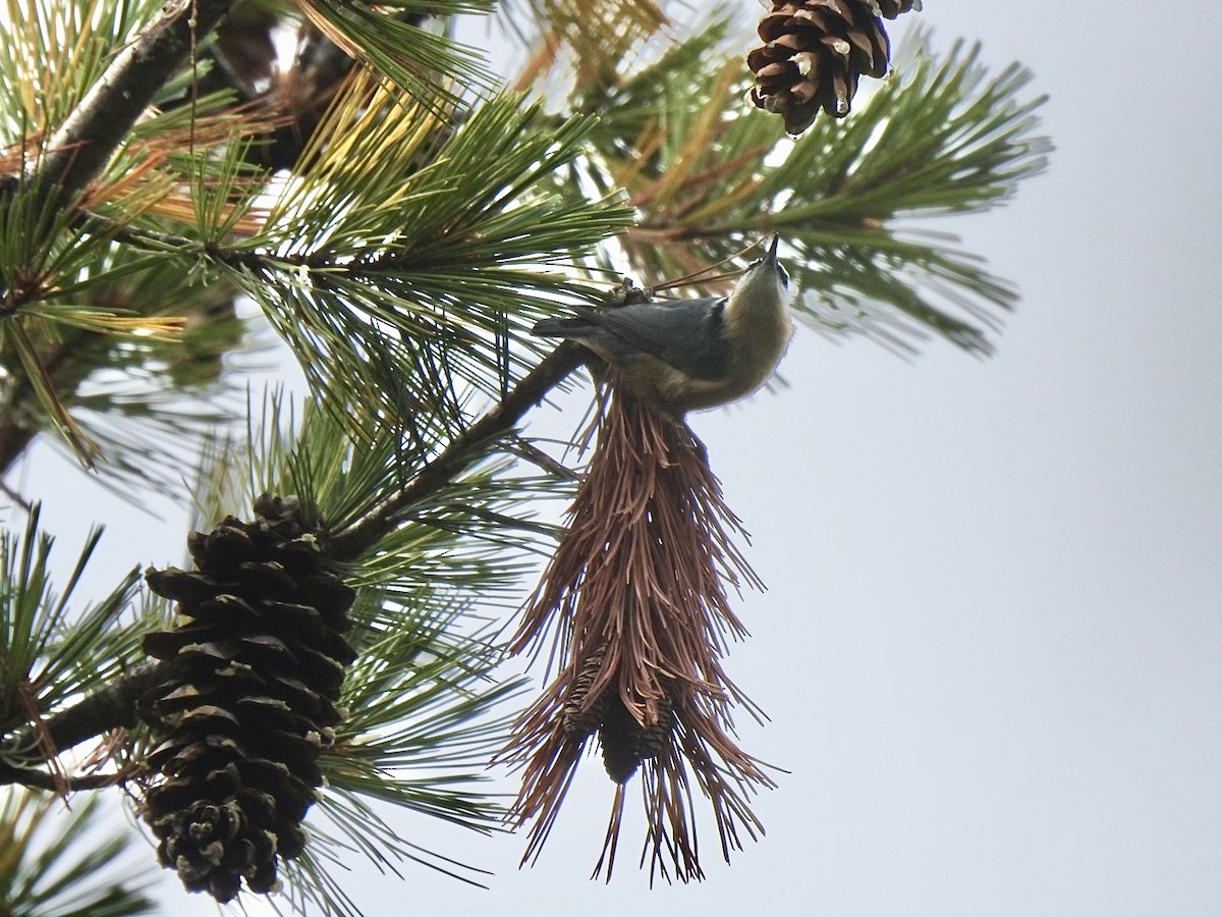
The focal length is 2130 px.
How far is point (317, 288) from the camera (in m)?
0.803
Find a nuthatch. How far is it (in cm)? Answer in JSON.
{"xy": [690, 341], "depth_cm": 86.4}
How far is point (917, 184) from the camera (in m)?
1.117
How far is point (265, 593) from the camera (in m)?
0.827
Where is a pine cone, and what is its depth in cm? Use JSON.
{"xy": [244, 697], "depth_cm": 80.4}
